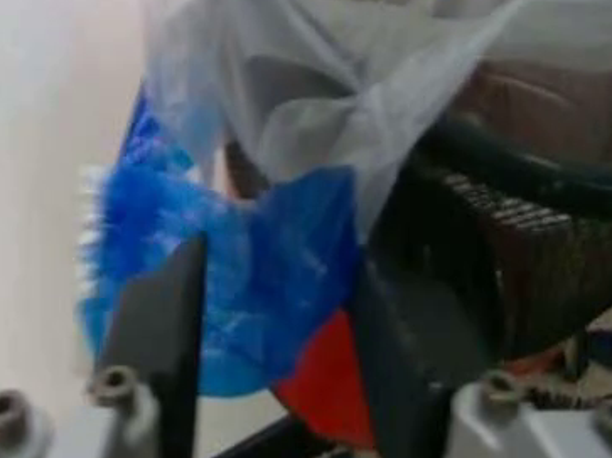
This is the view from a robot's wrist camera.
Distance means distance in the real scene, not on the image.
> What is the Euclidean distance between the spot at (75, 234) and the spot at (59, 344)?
~8.3 cm.
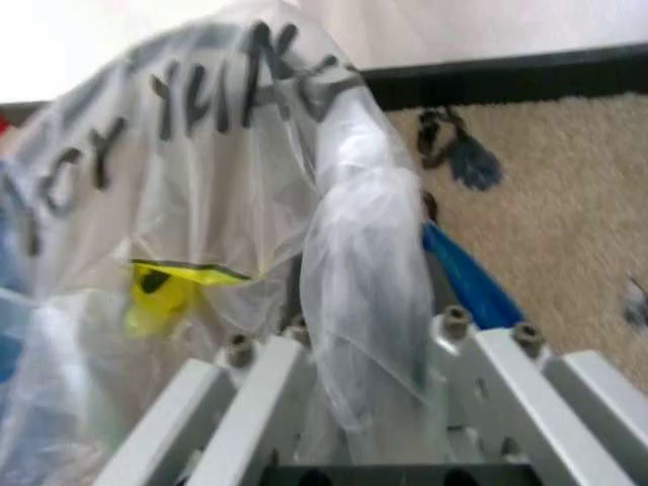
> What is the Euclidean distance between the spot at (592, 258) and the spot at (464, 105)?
~18.5 cm.
